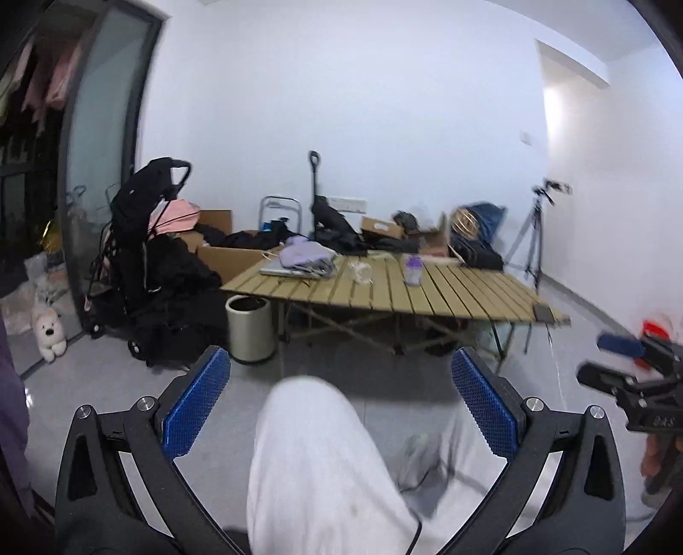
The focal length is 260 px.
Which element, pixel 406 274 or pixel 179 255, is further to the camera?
pixel 179 255

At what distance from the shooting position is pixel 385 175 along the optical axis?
1593 mm

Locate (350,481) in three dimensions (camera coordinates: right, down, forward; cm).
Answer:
(1.2, 22.0, 21.2)

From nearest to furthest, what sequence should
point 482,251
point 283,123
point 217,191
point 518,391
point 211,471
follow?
1. point 211,471
2. point 518,391
3. point 482,251
4. point 283,123
5. point 217,191

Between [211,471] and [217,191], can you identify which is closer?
[211,471]

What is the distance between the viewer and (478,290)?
2.884 ft

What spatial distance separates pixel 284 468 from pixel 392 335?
0.727 m

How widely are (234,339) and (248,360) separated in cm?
12.0

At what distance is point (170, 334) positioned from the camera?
90.6 cm

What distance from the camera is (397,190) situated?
1.609 m

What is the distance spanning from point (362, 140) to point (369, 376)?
1394 mm

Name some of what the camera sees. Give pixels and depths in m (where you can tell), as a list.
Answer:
- purple pouch [301, 258]: 0.929 m
- tripod [535, 238]: 1.348 m
- black stroller [144, 255]: 0.929 m
- clear jar [360, 272]
- white bin [250, 328]: 1.069 m
- purple bottle [413, 271]: 0.871 m

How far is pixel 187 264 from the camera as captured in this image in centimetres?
103.2

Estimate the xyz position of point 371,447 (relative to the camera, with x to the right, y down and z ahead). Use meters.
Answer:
(0.039, 0.217, 0.274)

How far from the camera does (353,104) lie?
148.0 cm

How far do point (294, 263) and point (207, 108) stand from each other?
1.626 metres

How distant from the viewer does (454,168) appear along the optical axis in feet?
4.987

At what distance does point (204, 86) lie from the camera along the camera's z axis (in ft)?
4.836
